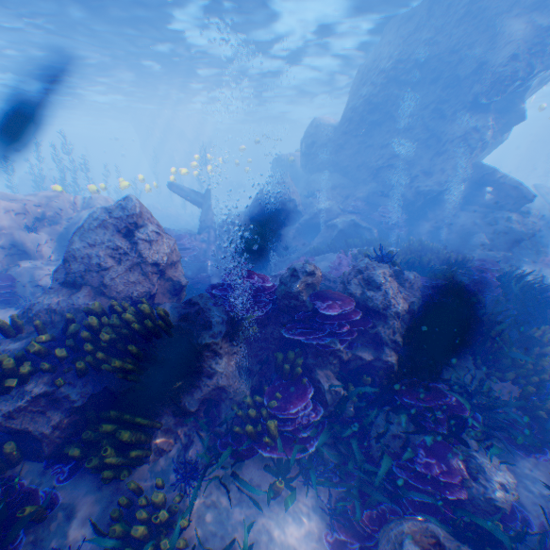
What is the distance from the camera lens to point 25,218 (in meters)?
11.7

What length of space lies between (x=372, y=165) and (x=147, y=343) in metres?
17.9

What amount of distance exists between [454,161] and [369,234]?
18.1 feet

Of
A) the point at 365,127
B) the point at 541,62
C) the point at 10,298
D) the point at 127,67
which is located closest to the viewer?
the point at 10,298

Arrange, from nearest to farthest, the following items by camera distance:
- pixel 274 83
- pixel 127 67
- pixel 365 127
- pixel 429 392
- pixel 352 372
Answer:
pixel 429 392, pixel 352 372, pixel 365 127, pixel 127 67, pixel 274 83

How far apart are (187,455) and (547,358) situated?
828 centimetres

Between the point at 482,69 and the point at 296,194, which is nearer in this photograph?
the point at 482,69

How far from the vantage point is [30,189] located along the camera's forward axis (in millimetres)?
34766

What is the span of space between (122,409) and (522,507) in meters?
7.34

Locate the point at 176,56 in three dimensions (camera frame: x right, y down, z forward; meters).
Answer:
(-7.03, -15.60, 22.00)

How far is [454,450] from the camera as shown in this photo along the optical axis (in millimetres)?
5162

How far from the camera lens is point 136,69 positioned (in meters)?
24.9

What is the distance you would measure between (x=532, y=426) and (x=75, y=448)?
8.53m

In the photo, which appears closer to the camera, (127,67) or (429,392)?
(429,392)

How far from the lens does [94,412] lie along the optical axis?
17.5 ft

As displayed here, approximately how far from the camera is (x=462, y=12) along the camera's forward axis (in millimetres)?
13948

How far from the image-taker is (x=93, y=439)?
4906 millimetres

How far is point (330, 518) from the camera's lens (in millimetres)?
4916

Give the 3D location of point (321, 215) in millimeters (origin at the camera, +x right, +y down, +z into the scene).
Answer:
(2742, -3513, 18183)

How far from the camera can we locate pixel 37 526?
14.1ft

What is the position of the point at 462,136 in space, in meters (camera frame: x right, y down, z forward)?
(9.25, -6.81, 15.30)

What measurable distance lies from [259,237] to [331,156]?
9306 mm

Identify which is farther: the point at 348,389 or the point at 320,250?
the point at 320,250
